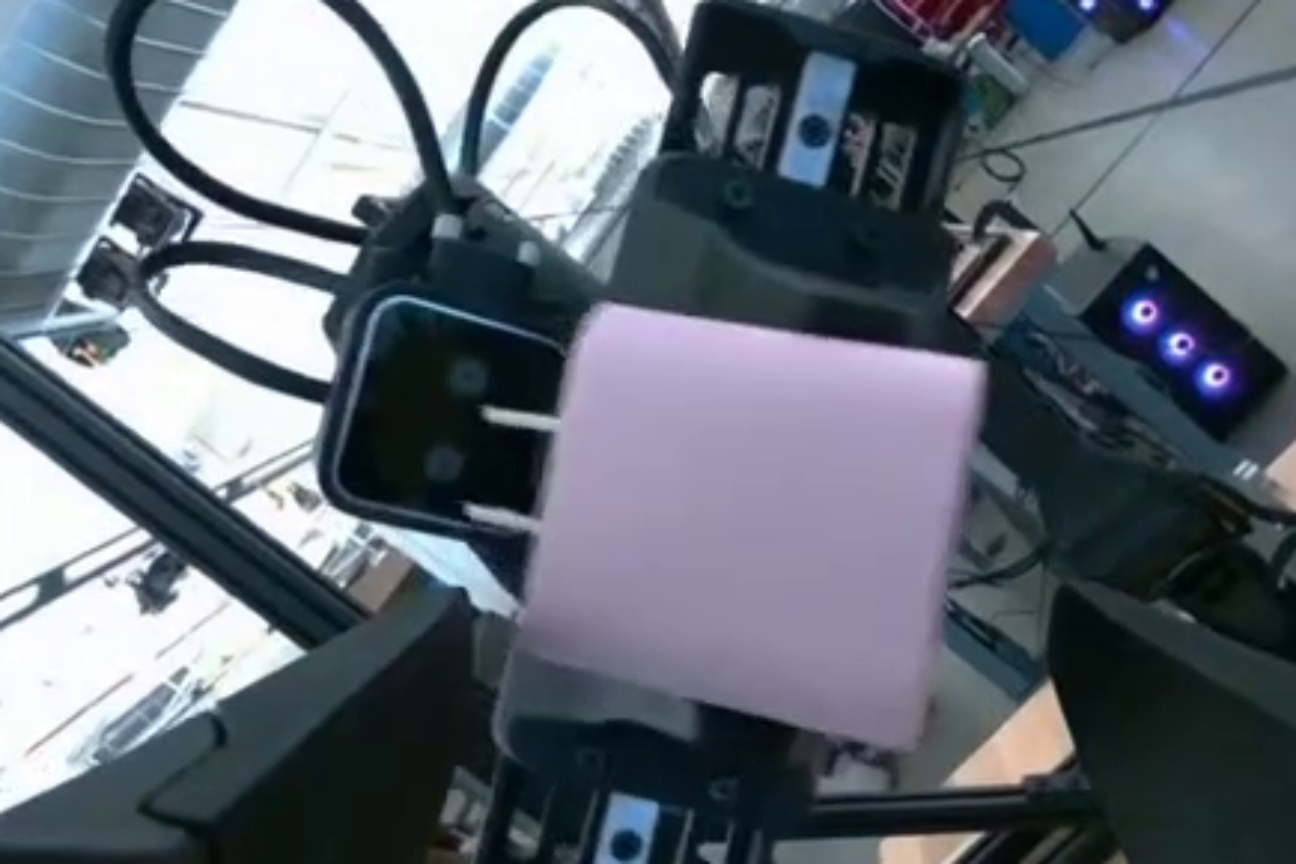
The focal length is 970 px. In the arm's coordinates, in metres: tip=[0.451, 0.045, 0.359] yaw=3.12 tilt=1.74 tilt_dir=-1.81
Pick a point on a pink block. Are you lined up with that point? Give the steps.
Pink block: pixel (749, 528)
Spot straight below the gripper: (774, 626)
Offset right in the picture ≈ 0.007 m, after correcting for the viewing angle (in raw pixels, the point is left of the landing spot)
Offset up in the picture ≈ -0.006 m, after correcting for the viewing angle (in raw pixels, the point is above the landing spot)
Picture right, in the arm's axes = (cos(yaw), sin(yaw)) = (cos(3.12), sin(3.12)) = (-1.000, 0.022)
Picture up, in the arm's axes = (-sin(yaw), cos(yaw)) = (-0.022, -1.000)
Move = offset right × picture right + offset up × picture up = 0.007 × (-1.000, 0.022) + (-0.006) × (-0.022, -1.000) = (-0.007, 0.006) m
Goal = tip + move = (0.451, 0.045) + (-0.007, 0.006) = (0.444, 0.051) m
Length of the move = √((-0.007)² + 0.006²) = 0.009 m
Lined up (within 0.02 m)? 0.009 < 0.02, so yes
